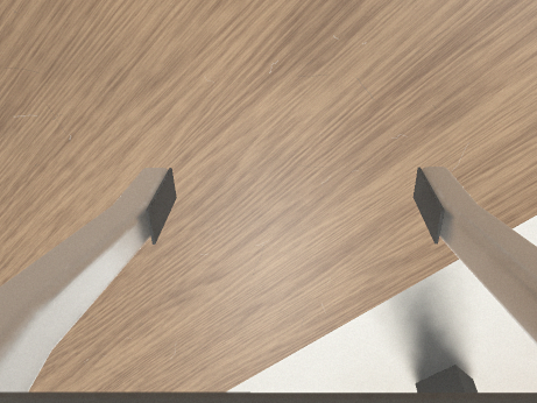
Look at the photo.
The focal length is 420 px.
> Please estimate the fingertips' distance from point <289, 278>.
About 27.6 cm
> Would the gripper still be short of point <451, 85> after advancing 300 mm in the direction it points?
No
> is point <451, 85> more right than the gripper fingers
Yes
